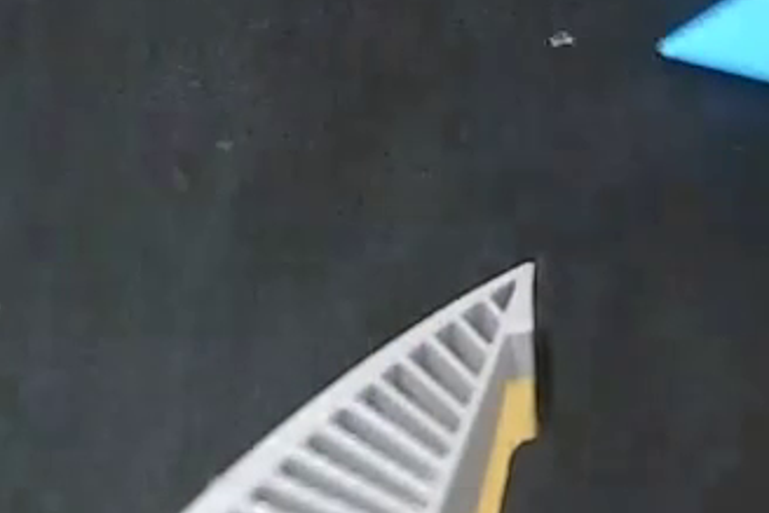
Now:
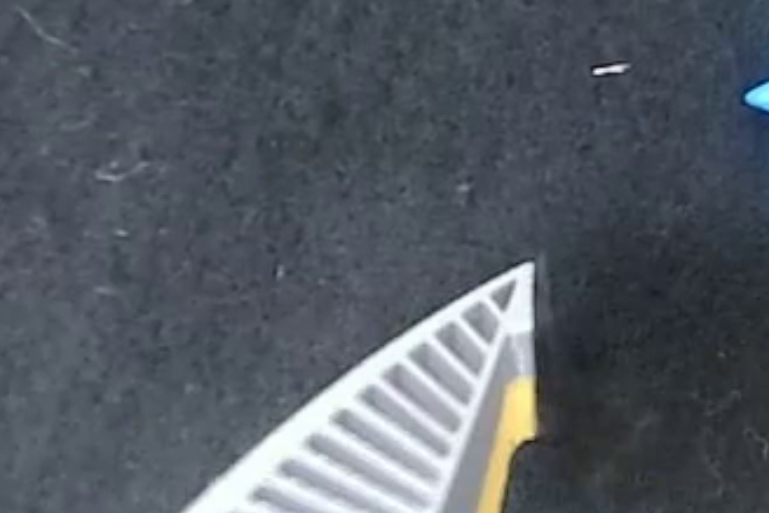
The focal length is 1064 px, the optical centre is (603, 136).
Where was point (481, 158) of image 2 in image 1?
[473, 109]
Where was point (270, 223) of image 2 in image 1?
[328, 168]
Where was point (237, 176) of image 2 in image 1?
[302, 137]
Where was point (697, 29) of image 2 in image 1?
[619, 3]
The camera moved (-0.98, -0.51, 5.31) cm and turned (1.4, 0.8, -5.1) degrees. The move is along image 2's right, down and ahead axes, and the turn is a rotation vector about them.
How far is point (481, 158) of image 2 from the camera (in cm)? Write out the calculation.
Same point in image 1: (473, 109)
Lens distortion: small
Without the rotation = (473, 109) rotated by (-1.4, -0.8, 5.1) degrees = (460, 123)
Disparity in y = 123 - 158 = -35 px
Pixels from centre = 123 - 136 = -13 px
Depth = (focal length × move down - pixels from centre × move ahead) / disparity = (1064 × (-0.51) - (-13) × 5.31) / (-35) = (-542.64 - (-69.03)) / (-35) = -473.61 / (-35) = 13.5 cm
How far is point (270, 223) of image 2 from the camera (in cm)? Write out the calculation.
Same point in image 1: (328, 168)
Lens distortion: small
Without the rotation = (328, 168) rotated by (-1.4, -0.8, 5.1) degrees = (309, 169)
Disparity in y = 169 - 223 = -54 px
Pixels from centre = 169 - 136 = 33 px
Depth = (focal length × move down - pixels from centre × move ahead) / disparity = (1064 × (-0.51) - 33 × 5.31) / (-54) = (-542.64 - 175.23) / (-54) = -717.87 / (-54) = 13.3 cm
